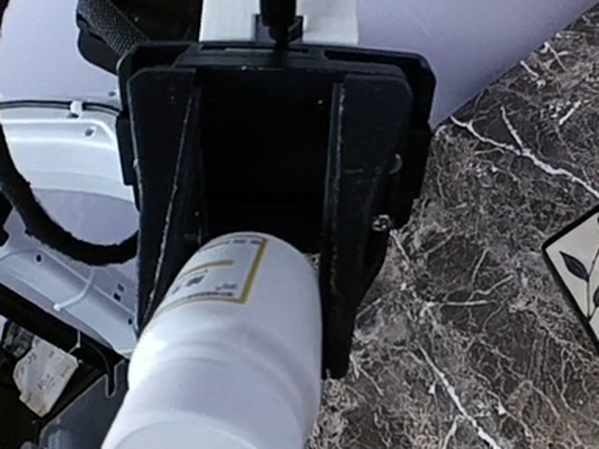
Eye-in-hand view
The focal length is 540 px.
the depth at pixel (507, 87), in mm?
616 mm.
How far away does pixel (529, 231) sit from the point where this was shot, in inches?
19 in.
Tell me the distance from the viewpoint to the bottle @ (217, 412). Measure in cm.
7 cm.
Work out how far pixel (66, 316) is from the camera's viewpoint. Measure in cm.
67 cm.
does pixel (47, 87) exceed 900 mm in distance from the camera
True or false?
False.
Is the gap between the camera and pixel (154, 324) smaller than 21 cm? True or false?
True.
